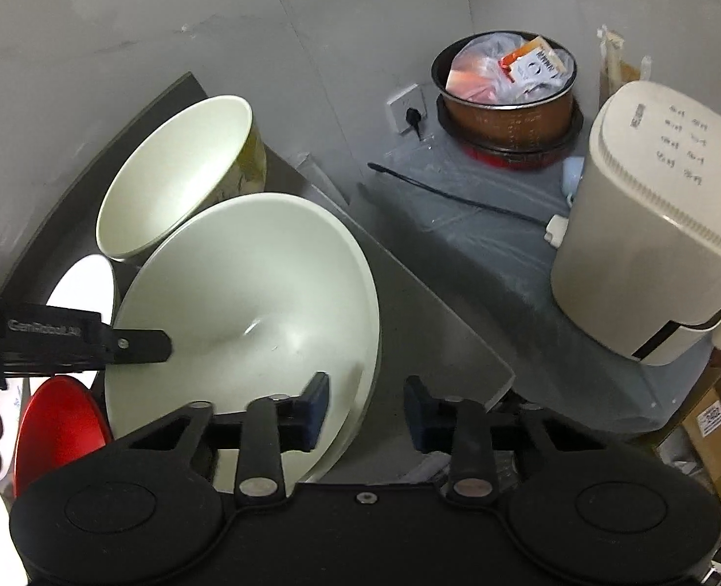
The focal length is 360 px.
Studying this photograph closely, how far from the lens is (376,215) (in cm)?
57.3

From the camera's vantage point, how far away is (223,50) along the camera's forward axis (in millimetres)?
381

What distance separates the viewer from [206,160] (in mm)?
271

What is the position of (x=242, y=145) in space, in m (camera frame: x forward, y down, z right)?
(0.191, -0.085, -0.068)

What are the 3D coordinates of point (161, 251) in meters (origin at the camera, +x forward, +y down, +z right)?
(0.171, -0.022, -0.105)

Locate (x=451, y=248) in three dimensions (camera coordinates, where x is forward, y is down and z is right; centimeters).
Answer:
(47.9, -6.0, 12.2)

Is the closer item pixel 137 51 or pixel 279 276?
pixel 279 276

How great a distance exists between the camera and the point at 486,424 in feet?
0.259

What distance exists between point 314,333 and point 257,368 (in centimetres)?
3.8

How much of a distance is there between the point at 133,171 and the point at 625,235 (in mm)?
397

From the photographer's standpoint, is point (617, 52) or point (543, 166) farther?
point (543, 166)

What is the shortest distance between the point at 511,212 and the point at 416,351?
355 mm

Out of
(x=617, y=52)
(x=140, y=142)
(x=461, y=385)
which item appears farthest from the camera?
(x=140, y=142)

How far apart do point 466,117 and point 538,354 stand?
334 millimetres

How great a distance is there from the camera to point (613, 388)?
340mm

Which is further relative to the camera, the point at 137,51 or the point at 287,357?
the point at 137,51

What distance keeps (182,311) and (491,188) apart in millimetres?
454

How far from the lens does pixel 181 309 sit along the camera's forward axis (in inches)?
6.75

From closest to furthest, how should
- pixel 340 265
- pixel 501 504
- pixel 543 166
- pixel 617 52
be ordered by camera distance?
pixel 501 504, pixel 340 265, pixel 617 52, pixel 543 166

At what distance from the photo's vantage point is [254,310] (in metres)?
0.184

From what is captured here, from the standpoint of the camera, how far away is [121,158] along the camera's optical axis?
1.232 feet

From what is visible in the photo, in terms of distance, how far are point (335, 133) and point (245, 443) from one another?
0.612 meters

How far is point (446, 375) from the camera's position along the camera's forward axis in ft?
0.572
